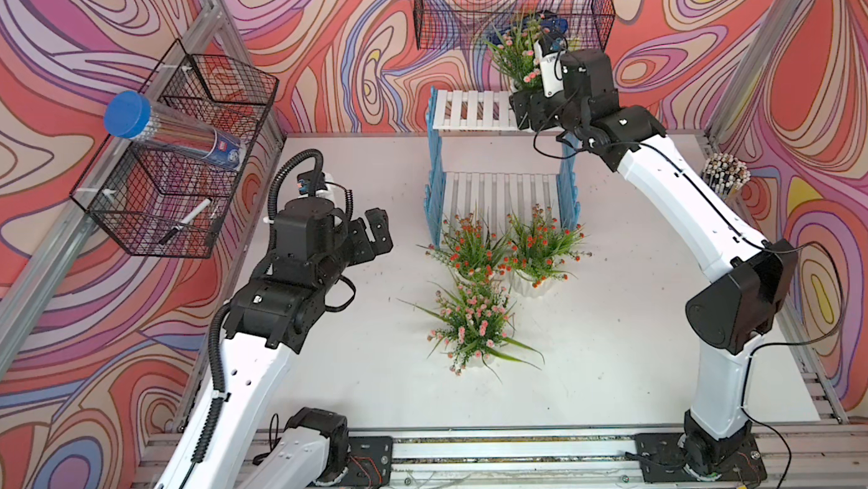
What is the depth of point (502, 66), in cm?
79.4
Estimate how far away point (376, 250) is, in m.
0.66
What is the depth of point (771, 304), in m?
0.52
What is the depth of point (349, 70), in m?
1.11
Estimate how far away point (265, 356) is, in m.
0.45
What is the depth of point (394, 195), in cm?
109.4
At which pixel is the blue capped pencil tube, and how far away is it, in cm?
(164, 128), 66.3 cm
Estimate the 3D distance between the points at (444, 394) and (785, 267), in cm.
58.4
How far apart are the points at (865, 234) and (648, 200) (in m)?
0.49
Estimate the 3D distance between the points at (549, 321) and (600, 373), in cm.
13.1
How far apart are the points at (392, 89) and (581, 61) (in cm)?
66.3
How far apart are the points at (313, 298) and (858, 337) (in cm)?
91.5
